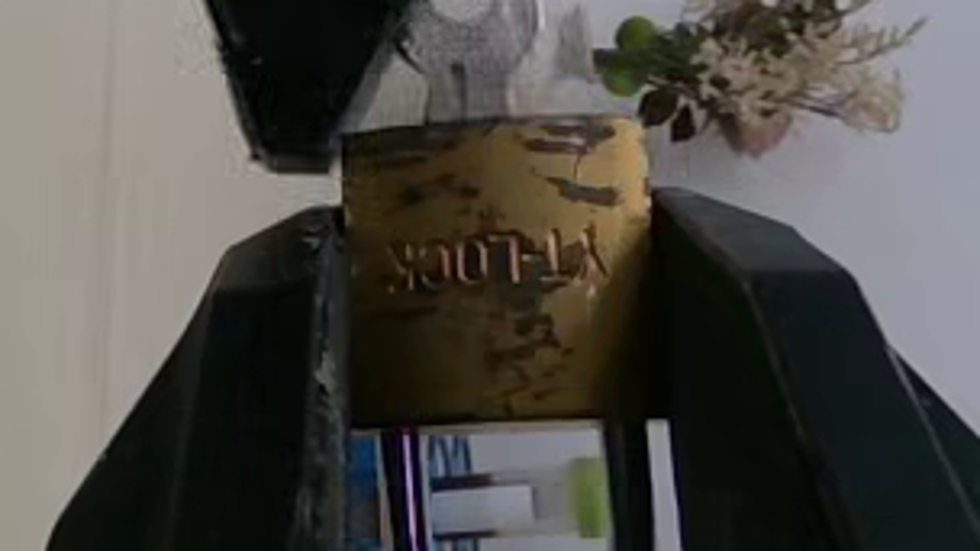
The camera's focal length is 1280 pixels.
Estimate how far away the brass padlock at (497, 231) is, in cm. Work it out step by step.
True span ≈ 2.3 cm
Opposite edges: (493, 121), (505, 420)
Apparent span = √((505 - 493)² + (420 - 121)²) = 299 px
Distance = focal length · true span / apparent span = 1280 · 2.3 / 299 = 9.8 cm
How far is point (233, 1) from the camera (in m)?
0.089
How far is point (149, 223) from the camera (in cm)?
40.0
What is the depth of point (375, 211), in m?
0.098
